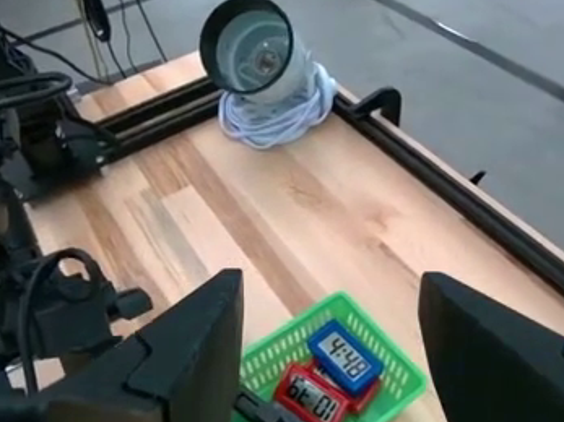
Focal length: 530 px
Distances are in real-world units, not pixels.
d(the spot at pixel (x=436, y=370), the spot at pixel (x=563, y=322)): 473 mm
dist the spot at pixel (x=423, y=33) to the spot at pixel (x=558, y=88): 697 mm
which nearer the spot at pixel (x=558, y=88) or the spot at pixel (x=563, y=322): The spot at pixel (x=563, y=322)
the spot at pixel (x=519, y=348) depth (from camera): 72 mm
closer one (the spot at pixel (x=423, y=33), the spot at pixel (x=436, y=370)): The spot at pixel (x=436, y=370)
the spot at pixel (x=441, y=416) distance to camera: 450 mm
depth to the spot at pixel (x=260, y=180): 663 mm
